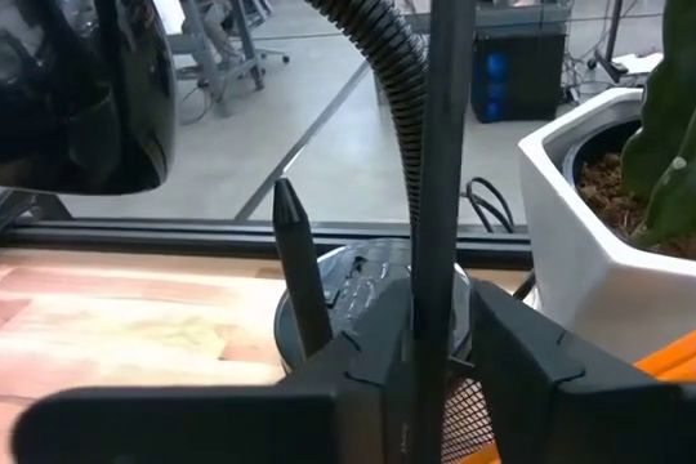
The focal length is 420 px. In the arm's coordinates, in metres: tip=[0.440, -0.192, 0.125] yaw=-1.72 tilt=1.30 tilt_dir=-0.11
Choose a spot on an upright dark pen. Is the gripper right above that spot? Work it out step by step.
Upright dark pen: pixel (431, 168)
Where the gripper would land: (447, 301)
Error right in the picture ~ 0.000 m
Error up in the picture ~ 0.007 m
Picture right, in the arm's axes = (cos(yaw), sin(yaw)) = (cos(-1.72), sin(-1.72)) = (-0.149, -0.989)
Picture up, in the arm's axes = (-sin(yaw), cos(yaw)) = (0.989, -0.149)
Move = error right * picture right + error up * picture up = 0.000 * (-0.149, -0.989) + 0.007 * (0.989, -0.149) = (0.007, -0.001) m
Goal = tip + move = (0.440, -0.192) + (0.007, -0.001) = (0.447, -0.193) m
Distance to move = sqrt(0.007**2 + (-0.001)**2) = 0.007 m
Lined up (within 0.02 m)? 0.007 < 0.02, so yes
